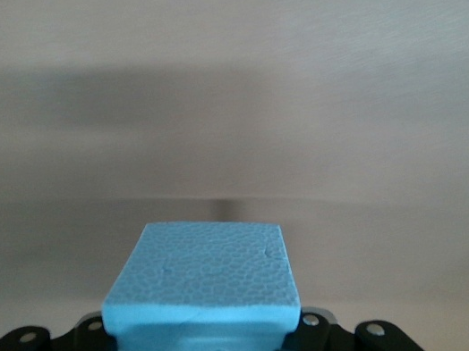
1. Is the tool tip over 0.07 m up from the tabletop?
no
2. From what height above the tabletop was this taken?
0.184 m
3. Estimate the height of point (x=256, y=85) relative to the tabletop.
0.000 m
